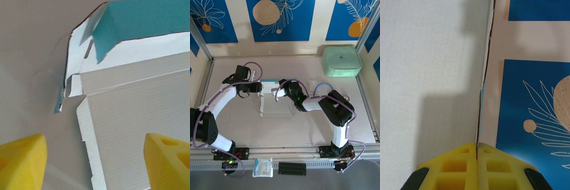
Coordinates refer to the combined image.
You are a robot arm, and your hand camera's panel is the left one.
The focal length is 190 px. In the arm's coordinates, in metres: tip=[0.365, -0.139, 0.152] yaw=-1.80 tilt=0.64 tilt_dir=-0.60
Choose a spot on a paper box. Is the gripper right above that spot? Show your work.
Paper box: at (156, 101)
Spot straight below the gripper: (64, 118)
Gap right in the picture ≈ 0.118 m
Gap up in the picture ≈ 0.017 m
Picture right, in the arm's axes = (cos(yaw), sin(yaw)) = (cos(-1.80), sin(-1.80)) = (-0.227, -0.974)
Picture up, in the arm's axes = (-sin(yaw), cos(yaw)) = (0.974, -0.227)
Move = gap right × picture right + gap up × picture up = 0.118 × (-0.227, -0.974) + 0.017 × (0.974, -0.227) = (-0.010, -0.119) m
New position = tip + move = (0.365, -0.139) + (-0.010, -0.119) = (0.355, -0.258) m
Length of the move = √((-0.010)² + (-0.119)²) = 0.119 m
Lined up (within 0.02 m)? 0.119 ≥ 0.02, so no
